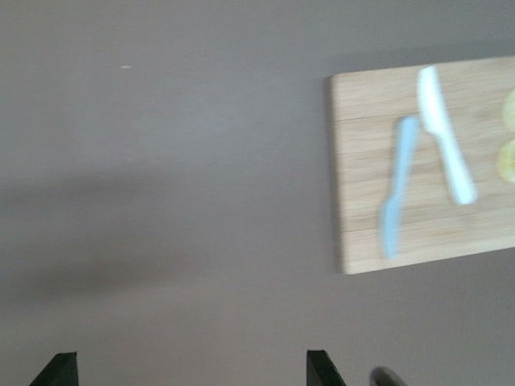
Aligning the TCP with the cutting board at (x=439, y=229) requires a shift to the right.
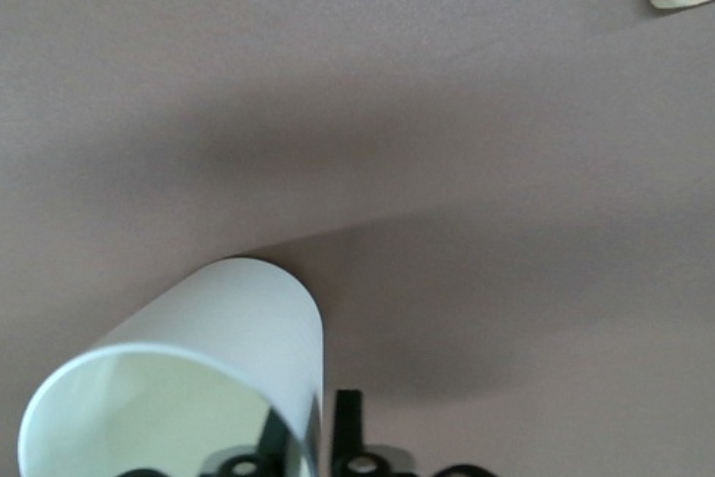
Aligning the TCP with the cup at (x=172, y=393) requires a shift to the left.
